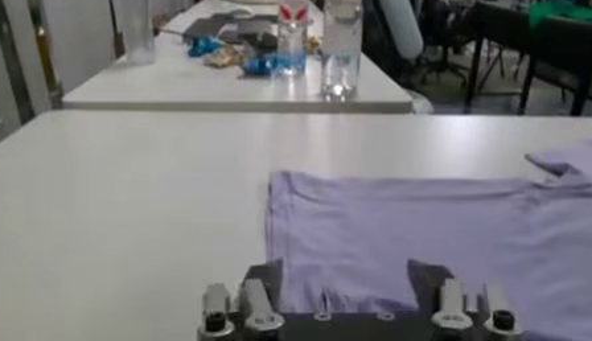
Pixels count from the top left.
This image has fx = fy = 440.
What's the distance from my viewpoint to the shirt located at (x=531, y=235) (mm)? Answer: about 389 mm
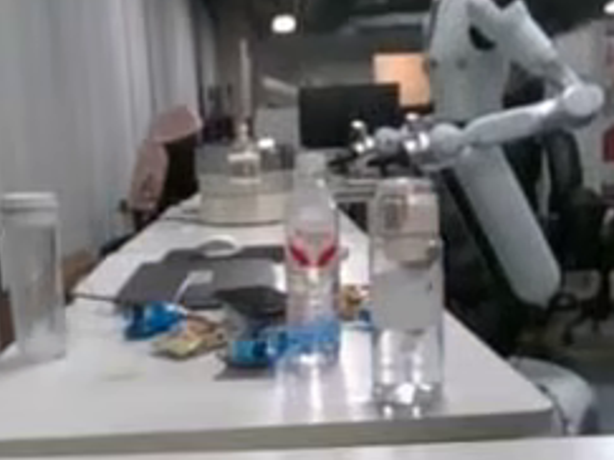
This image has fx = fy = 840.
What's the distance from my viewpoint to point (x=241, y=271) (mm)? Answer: about 1500 mm
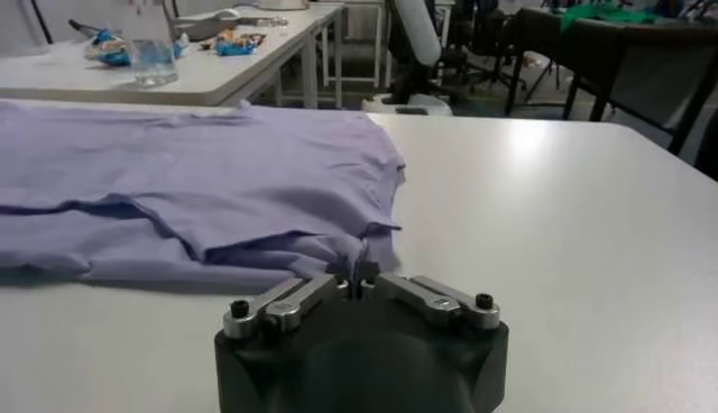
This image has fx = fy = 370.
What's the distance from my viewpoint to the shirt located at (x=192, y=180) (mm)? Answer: about 332 mm
